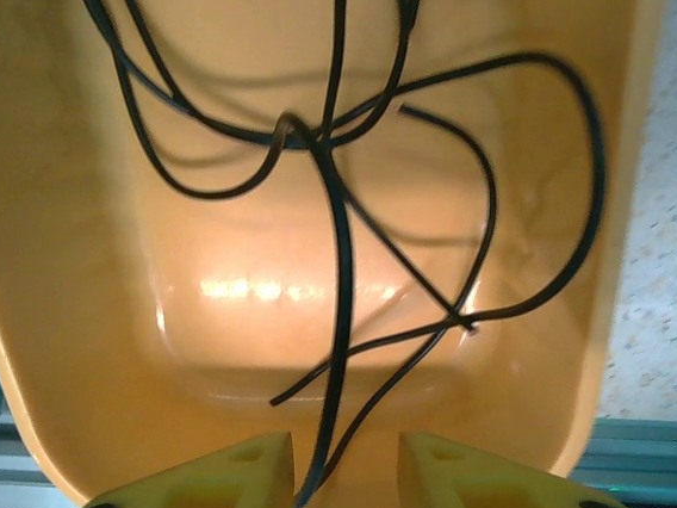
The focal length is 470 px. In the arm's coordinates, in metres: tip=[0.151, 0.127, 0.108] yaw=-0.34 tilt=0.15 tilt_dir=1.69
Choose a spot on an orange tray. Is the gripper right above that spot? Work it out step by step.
Orange tray: at (63, 348)
Where the gripper would land: (360, 294)
Offset right in the image ≈ -0.091 m
Offset up in the image ≈ -0.001 m
Image right, in the arm's axes = (cos(yaw), sin(yaw)) = (cos(-0.34), sin(-0.34)) = (0.943, -0.333)
Image up, in the arm's axes = (-sin(yaw), cos(yaw)) = (0.333, 0.943)
Move = offset right * image right + offset up * image up = -0.091 * (0.943, -0.333) + (-0.001) * (0.333, 0.943) = (-0.086, 0.029) m
Goal = tip + move = (0.151, 0.127) + (-0.086, 0.029) = (0.065, 0.156) m
Distance to move = sqrt((-0.086)^2 + 0.029^2) = 0.091 m
Lined up (within 0.02 m)? 0.091 >= 0.02, so no
